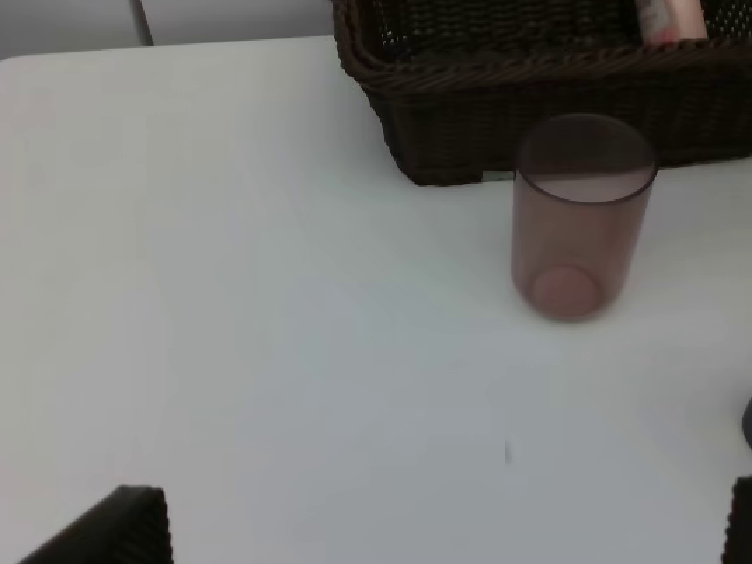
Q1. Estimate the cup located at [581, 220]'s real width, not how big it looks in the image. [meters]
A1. Around 0.064 m, I'd say.

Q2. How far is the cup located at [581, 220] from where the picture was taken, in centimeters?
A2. I'd estimate 40.9 cm.

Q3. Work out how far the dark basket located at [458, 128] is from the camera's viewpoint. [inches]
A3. The camera is 20.1 in from the dark basket located at [458, 128].

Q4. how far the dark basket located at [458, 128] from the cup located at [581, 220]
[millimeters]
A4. approx 131 mm

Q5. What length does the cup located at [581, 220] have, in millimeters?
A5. It measures roughly 113 mm.

